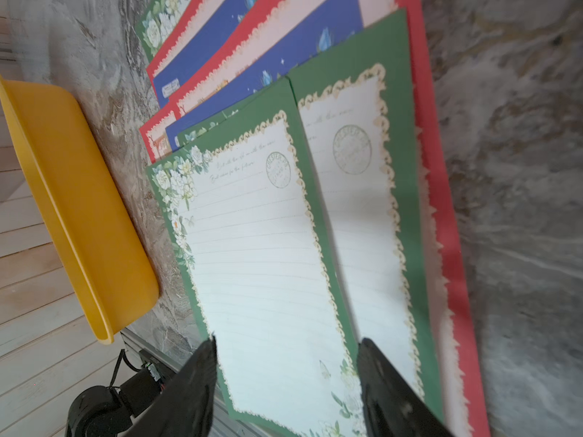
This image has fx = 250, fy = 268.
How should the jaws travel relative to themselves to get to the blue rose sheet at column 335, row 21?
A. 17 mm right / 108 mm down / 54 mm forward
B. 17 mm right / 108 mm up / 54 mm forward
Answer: B.
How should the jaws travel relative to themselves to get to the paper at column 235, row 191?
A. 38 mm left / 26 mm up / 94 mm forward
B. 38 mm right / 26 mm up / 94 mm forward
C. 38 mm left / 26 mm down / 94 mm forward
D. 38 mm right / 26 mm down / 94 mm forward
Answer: A.
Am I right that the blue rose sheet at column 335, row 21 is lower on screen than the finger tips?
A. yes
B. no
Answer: B.
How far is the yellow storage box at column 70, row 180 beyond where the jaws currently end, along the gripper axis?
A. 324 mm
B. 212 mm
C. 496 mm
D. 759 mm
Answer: B.
